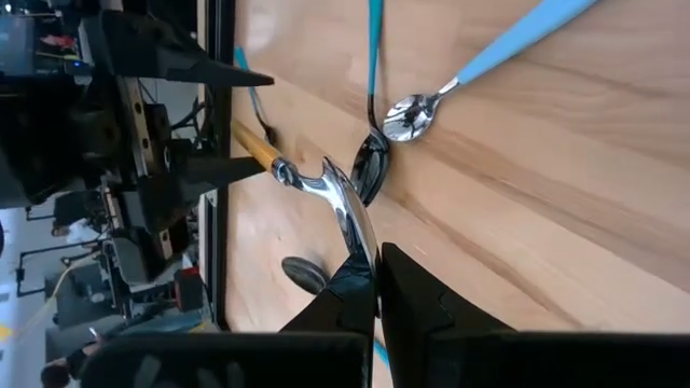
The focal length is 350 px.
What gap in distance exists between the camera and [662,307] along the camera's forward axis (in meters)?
0.149

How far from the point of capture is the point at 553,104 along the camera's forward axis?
0.172 meters

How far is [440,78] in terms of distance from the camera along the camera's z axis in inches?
8.78

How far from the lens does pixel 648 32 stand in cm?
13.9

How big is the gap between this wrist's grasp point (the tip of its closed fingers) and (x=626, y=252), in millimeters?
125

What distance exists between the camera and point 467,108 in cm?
21.1

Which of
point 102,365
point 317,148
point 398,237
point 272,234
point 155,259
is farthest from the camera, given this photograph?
point 272,234

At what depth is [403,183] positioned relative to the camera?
265mm

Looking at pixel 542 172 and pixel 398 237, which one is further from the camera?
pixel 398 237

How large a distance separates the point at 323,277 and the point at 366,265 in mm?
295

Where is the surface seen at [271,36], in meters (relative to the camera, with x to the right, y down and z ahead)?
(-0.088, -0.186, 0.402)

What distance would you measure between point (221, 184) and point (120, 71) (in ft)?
0.248

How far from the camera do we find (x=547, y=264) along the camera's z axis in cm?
18.6

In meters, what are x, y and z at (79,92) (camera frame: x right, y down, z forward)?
(-0.138, -0.054, 0.177)

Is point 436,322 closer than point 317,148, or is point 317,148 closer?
point 436,322

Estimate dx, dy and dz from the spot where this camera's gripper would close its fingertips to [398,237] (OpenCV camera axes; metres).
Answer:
(0.030, 0.013, 0.169)

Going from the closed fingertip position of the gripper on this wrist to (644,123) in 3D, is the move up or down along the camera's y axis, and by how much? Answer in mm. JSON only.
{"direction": "up", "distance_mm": 50}

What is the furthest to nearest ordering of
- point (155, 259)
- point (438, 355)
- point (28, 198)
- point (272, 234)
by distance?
1. point (272, 234)
2. point (155, 259)
3. point (28, 198)
4. point (438, 355)

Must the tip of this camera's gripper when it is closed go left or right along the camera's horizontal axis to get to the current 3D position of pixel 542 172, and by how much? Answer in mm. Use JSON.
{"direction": "right", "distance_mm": 92}

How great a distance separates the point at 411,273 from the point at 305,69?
1.026 ft

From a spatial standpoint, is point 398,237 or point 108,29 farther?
point 398,237

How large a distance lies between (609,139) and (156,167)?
0.768 feet

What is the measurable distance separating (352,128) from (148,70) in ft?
0.545

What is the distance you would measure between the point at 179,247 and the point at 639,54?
0.263m

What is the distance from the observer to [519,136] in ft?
0.617

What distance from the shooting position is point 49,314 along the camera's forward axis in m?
2.892

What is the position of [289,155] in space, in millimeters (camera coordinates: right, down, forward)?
(-68, -48, 409)
